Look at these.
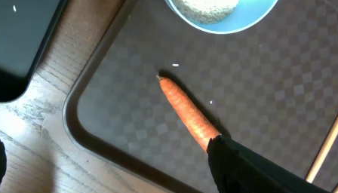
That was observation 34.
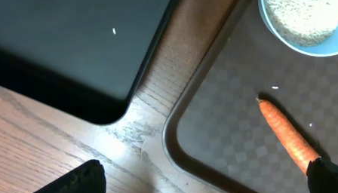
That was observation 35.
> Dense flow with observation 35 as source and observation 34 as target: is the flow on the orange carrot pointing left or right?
left
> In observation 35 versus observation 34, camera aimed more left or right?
left
